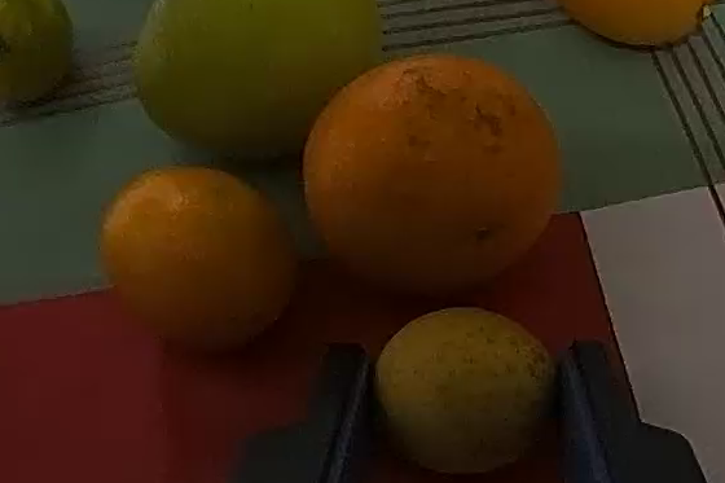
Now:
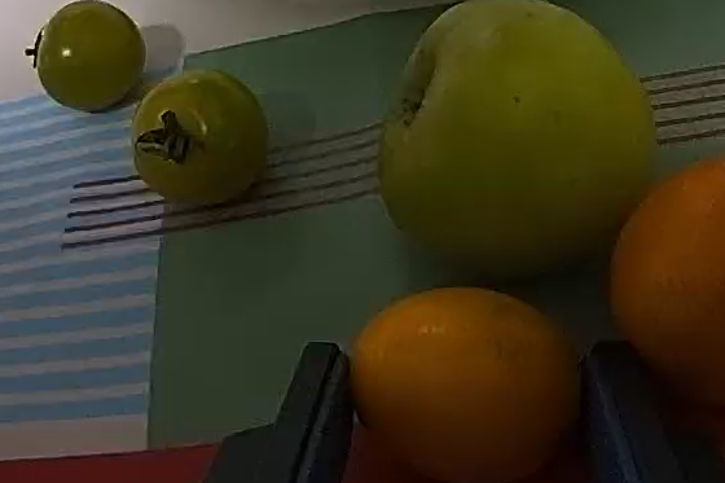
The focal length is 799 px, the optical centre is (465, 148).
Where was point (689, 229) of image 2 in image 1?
[357, 111]
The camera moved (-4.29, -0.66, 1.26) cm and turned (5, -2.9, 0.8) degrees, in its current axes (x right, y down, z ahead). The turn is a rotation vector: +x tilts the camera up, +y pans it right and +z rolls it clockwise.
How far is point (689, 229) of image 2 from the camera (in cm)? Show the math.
Match in image 1: (357, 111)
Lens distortion: small
With the camera's turn undone = (357, 111) rotated by (-5, 2.9, -0.8) degrees = (398, 182)
Disparity in x = 398 − 689 = -291 px
Pixels from centre = 398 − 465 = -67 px
Depth = (focal length × move right − pixels from centre × move ahead) ÷ disparity = (799 × (-4.29) − (-67) × 1.26) ÷ (-291) = (-3427.71 − (-84.42)) ÷ (-291) = -3343.29 ÷ (-291) = 11.5 cm
